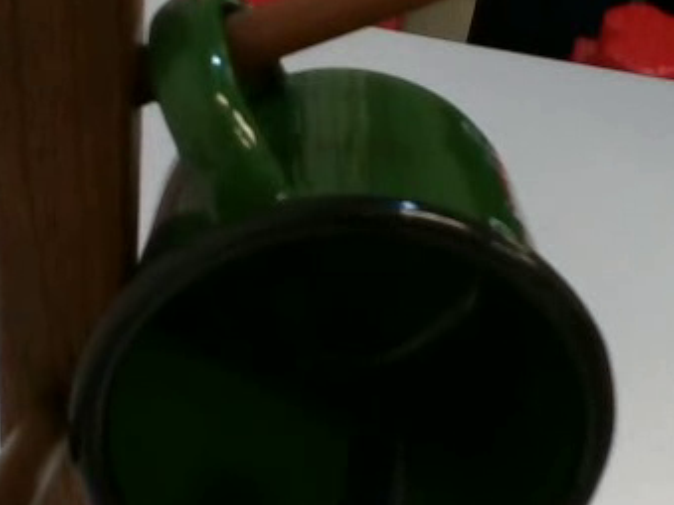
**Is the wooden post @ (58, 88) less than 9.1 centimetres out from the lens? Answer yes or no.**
No

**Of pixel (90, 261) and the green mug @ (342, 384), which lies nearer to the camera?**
Pixel (90, 261)

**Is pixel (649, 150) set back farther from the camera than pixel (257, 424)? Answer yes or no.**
Yes

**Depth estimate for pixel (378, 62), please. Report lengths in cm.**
79.0 centimetres

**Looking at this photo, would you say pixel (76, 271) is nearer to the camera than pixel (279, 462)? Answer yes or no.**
Yes

